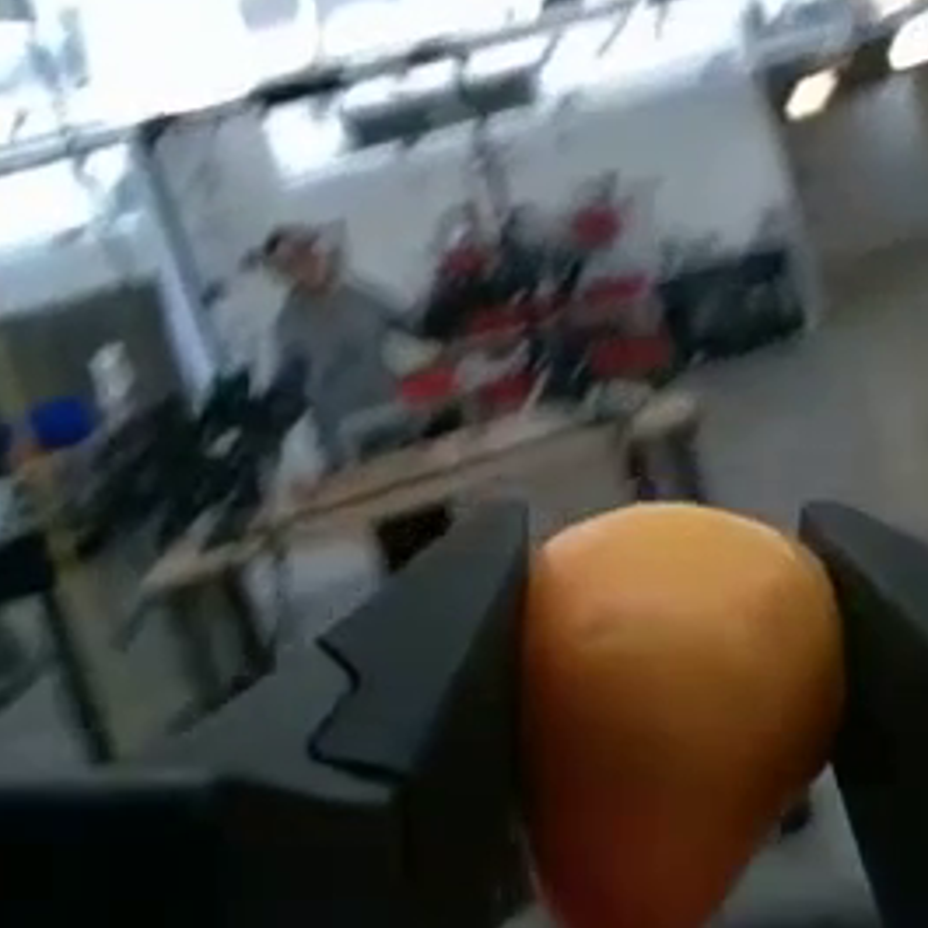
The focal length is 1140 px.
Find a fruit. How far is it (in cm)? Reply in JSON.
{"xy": [684, 646], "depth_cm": 8.5}
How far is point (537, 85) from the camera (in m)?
5.27
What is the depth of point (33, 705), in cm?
352.5
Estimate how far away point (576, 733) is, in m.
0.09
